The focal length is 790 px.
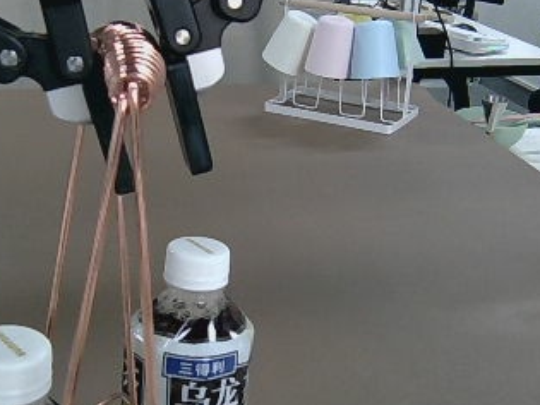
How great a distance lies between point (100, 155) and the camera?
1.102 metres

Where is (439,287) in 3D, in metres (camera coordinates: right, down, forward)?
(0.168, 0.085, 0.788)

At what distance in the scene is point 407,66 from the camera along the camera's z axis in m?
1.284

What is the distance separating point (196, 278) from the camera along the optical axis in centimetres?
35.7

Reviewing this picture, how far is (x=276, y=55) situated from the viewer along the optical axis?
4.196ft

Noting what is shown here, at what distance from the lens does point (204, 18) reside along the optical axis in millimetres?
242

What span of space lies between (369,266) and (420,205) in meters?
0.190

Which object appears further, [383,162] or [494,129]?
[494,129]

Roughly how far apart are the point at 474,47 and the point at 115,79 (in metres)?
2.250

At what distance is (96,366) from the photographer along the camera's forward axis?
0.639 m

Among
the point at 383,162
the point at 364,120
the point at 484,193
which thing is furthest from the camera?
the point at 364,120

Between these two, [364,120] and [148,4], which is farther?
[364,120]

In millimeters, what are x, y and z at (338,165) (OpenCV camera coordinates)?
(95, -51, 1105)

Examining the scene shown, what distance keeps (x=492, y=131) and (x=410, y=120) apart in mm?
201

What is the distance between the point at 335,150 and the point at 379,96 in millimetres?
233

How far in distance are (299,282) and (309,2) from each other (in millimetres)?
666

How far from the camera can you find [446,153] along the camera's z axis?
1.168 meters

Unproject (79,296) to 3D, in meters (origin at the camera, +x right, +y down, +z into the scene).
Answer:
(-0.181, 0.089, 0.744)

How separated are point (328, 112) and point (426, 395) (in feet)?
2.509

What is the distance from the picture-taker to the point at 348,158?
44.76 inches

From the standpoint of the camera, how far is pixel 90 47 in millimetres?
236

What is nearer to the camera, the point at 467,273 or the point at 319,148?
the point at 467,273

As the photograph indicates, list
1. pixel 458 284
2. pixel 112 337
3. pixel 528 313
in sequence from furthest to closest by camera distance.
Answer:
pixel 458 284 → pixel 528 313 → pixel 112 337
